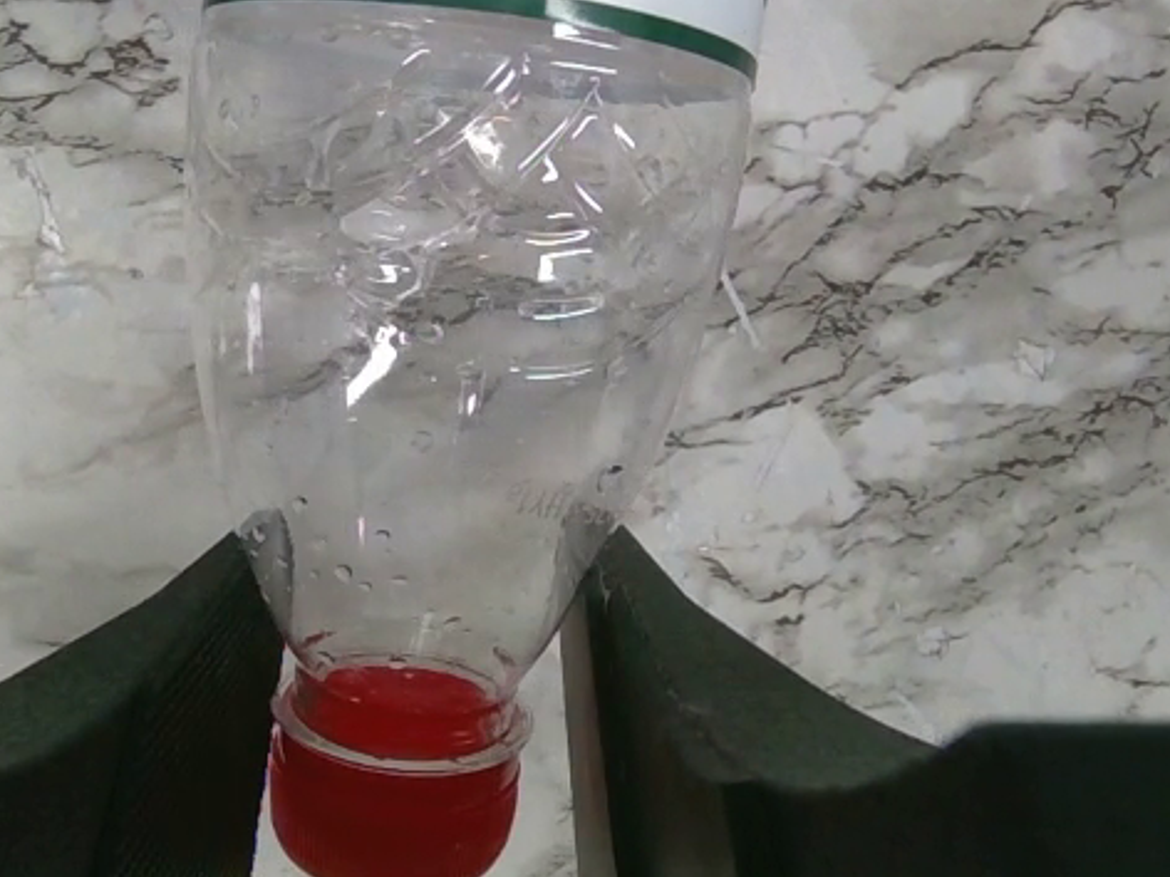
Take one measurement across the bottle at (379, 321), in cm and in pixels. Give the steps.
True span ≈ 5.4 cm
Edge pixels: (196, 301), (693, 357)
Apparent span = √((693 − 196)² + (357 − 301)²) = 500 px
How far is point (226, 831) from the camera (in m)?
0.10
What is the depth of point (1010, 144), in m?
0.24
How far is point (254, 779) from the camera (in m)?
0.11
